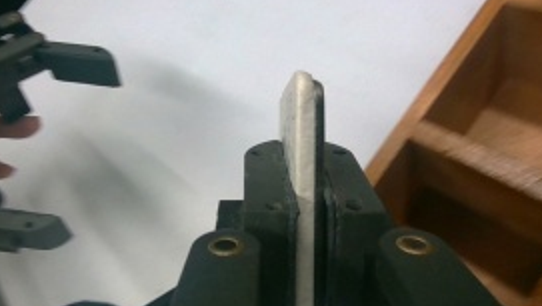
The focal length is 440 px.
Query: Is the thin white card @ x=301, y=213 farther from the camera than the spot at x=59, y=61?
a. No
b. Yes
Result: a
Query: Is the spot at x=375, y=161 further away from the camera than the spot at x=345, y=283?
a. No
b. Yes
Result: b
Query: How far does the camera sit from the spot at x=311, y=273?
a. 8.0 cm
b. 16.8 cm
Result: a
Query: What's the depth to the spot at x=459, y=249?
a. 17.9 cm
b. 29.0 cm
Result: a
Query: If I'm looking through this camera, how far away is the spot at x=431, y=125?
a. 9.1 cm
b. 5.4 cm
c. 15.5 cm
Result: c
Query: Can you tell how far the spot at x=301, y=61 is from the camera?
a. 13.1 cm
b. 26.8 cm
Result: b
